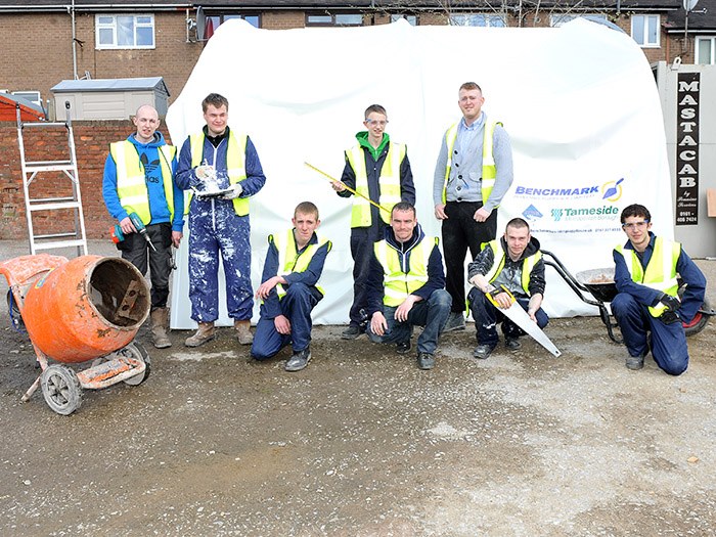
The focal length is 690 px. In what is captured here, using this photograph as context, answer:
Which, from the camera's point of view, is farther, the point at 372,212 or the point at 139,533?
the point at 372,212

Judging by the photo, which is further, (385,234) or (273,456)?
(385,234)

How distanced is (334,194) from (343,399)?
2.24 metres

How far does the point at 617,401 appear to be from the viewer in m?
4.17

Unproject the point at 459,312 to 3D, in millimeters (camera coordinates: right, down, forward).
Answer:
(846, 366, 5777)

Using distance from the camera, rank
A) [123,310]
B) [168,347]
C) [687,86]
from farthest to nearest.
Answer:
1. [687,86]
2. [168,347]
3. [123,310]

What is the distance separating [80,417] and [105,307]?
786 mm

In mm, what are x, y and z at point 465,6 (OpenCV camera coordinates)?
(2947, -7150, 18969)

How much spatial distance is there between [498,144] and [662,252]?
1411 mm

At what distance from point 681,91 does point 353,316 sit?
598 centimetres

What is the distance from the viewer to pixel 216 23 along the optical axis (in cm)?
2178

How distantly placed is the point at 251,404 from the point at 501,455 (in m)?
1.56

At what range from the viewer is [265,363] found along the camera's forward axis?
501 centimetres

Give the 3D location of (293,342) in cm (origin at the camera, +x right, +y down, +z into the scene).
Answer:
(-46, 52, 491)

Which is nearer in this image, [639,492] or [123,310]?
[639,492]

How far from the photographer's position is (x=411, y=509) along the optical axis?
2924 millimetres

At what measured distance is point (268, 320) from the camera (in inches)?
197

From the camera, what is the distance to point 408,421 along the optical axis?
389 cm

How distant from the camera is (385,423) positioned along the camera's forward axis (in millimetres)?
3867

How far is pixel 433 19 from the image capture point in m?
20.9

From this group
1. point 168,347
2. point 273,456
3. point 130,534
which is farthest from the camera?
point 168,347

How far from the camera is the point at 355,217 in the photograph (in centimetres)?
554

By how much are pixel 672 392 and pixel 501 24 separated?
16.4 meters
